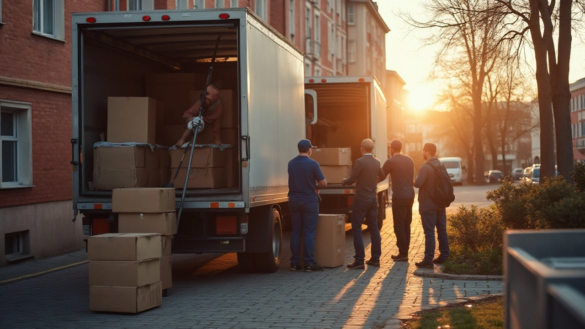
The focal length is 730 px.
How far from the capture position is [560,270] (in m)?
2.78

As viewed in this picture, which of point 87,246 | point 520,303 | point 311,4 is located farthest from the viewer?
point 311,4

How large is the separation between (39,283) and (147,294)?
10.7 feet

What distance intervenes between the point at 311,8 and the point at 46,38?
1160 inches

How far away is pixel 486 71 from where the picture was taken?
64.5 ft

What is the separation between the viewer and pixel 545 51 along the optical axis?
14617 millimetres

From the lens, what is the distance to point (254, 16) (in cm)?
941

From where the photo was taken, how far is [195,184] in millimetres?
9609

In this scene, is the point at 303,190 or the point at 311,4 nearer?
the point at 303,190

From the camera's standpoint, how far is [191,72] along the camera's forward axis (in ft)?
39.4

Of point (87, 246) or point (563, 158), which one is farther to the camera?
point (563, 158)

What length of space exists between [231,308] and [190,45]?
5.11 meters

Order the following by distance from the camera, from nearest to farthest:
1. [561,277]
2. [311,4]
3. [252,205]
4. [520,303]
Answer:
[561,277] < [520,303] < [252,205] < [311,4]

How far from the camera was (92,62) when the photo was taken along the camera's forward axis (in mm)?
9703

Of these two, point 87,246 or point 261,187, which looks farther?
point 261,187

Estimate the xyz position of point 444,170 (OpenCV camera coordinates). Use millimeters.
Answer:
(2230, 84, 10648)

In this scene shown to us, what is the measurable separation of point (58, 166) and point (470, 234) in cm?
815

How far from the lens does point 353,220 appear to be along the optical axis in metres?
11.0

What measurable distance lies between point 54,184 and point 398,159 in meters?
6.91

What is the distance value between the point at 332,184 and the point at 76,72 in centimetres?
713

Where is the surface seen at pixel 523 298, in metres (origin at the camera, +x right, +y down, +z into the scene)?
(1.02, 0.59, 3.22)

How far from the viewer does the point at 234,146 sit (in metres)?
10.5

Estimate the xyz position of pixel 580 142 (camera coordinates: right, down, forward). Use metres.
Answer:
(29.67, -2.29, 75.06)
